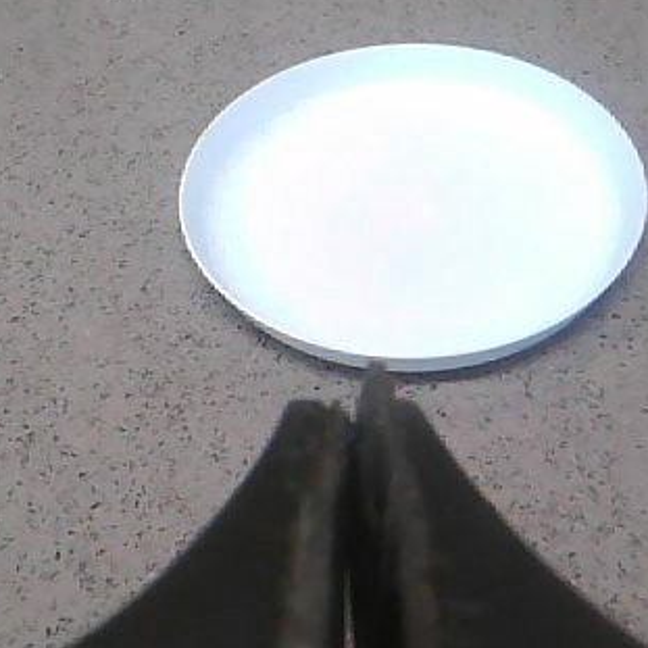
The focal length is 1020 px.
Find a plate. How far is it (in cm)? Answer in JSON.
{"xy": [405, 207], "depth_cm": 42.4}
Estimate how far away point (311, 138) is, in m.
0.456
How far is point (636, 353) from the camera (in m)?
0.365
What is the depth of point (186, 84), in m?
0.496
